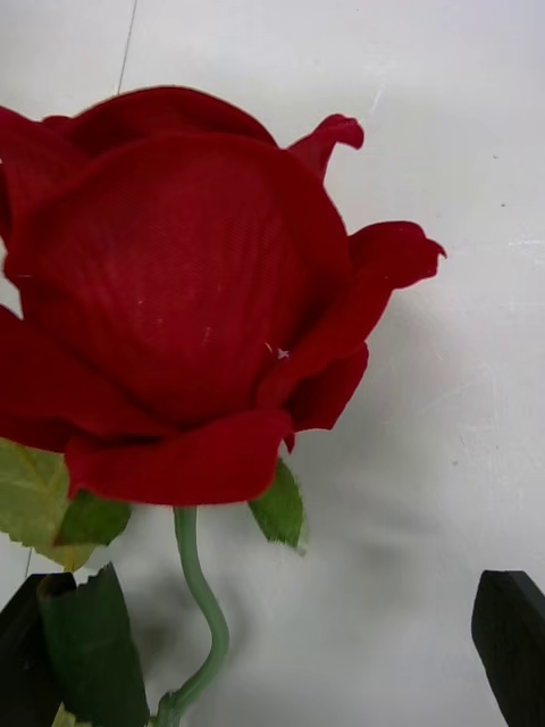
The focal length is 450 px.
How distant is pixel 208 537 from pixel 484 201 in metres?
0.119

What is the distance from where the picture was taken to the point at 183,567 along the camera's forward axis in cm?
12.2

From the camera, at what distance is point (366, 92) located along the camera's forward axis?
0.393ft

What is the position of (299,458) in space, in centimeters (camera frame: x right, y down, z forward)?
(0.9, 2.6, 12.3)

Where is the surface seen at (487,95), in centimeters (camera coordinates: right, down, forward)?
(5.9, -7.1, 11.7)

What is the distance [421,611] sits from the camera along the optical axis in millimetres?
122

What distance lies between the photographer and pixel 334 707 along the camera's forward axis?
12.4 cm

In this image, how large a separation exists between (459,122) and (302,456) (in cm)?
9.9

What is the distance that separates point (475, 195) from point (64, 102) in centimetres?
11.8

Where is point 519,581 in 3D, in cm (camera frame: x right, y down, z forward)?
(5.0, 4.3, 8.8)

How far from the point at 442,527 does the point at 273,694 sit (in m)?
0.068

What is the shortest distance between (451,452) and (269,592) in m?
0.064

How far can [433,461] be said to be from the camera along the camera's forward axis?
121 mm

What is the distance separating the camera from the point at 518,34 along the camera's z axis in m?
0.116

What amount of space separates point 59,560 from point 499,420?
0.411ft

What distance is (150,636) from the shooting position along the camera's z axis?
0.127 meters

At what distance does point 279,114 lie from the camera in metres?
0.122

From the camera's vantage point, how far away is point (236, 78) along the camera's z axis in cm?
12.3
